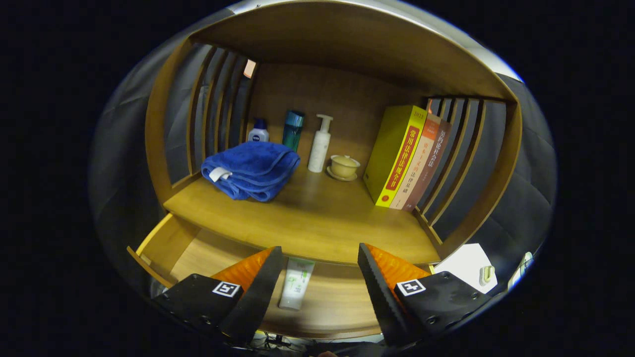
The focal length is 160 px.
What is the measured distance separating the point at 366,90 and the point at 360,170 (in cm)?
29.9

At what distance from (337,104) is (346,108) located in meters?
0.031

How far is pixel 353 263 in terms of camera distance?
20.4cm

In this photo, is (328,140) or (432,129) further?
(328,140)

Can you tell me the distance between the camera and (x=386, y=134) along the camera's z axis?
39.1 cm

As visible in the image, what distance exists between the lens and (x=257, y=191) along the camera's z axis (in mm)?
273

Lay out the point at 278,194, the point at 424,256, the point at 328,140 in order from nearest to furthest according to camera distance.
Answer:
the point at 424,256 < the point at 278,194 < the point at 328,140

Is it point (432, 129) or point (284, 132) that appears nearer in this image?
point (432, 129)

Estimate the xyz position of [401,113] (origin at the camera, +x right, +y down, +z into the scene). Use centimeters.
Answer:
(18.5, -19.2, 31.5)

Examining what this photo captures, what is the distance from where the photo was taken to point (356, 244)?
24.3 centimetres

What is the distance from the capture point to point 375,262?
0.348ft

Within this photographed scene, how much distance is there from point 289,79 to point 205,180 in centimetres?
41.4

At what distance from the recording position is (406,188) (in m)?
0.350

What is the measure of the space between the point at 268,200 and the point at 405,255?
0.915 feet

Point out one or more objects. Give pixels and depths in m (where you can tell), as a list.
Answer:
- saucer (343,179): 0.455 m
- wooden drawer (168,248)
- white pump bottle (319,145): 0.458 m
- countertop (317,223): 0.275 m
- teal bottle (293,129): 0.435 m
- folded blue towel (251,170): 0.288 m

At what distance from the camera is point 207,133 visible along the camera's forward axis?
0.290 m

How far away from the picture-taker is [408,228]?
12.09 inches

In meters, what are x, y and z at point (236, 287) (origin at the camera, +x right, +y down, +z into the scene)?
(-0.047, 0.064, 0.062)
